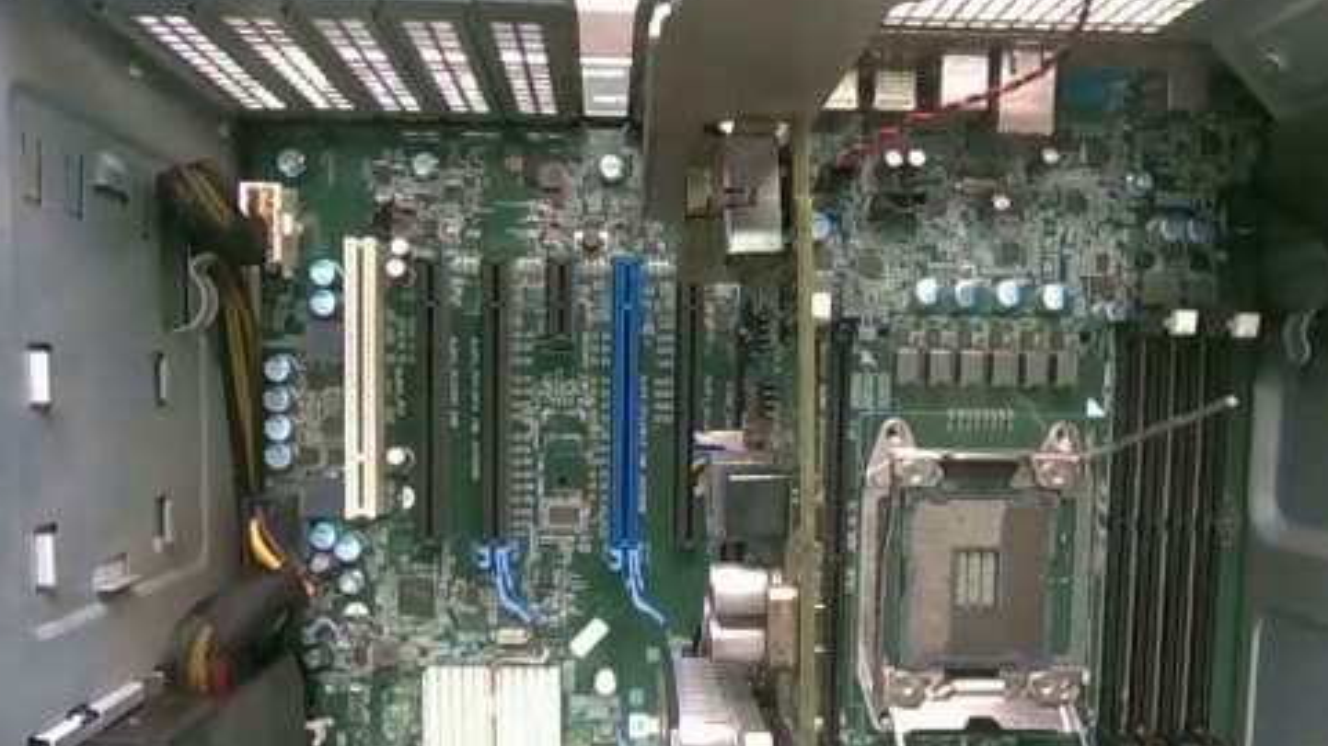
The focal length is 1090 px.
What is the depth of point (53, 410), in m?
0.232
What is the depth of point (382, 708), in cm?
35.2
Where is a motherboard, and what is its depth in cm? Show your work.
Position in the image: (514, 396)
Opposite edges: (274, 486), (1240, 495)
Size in pixels = √((1240 − 274)² + (495 − 486)²) = 966 px
Real size ≈ 31.6 cm
Depth = focal length × real size / size in pixels = 1090 × 31.6 / 966 = 35.7 cm
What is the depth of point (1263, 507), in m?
0.355
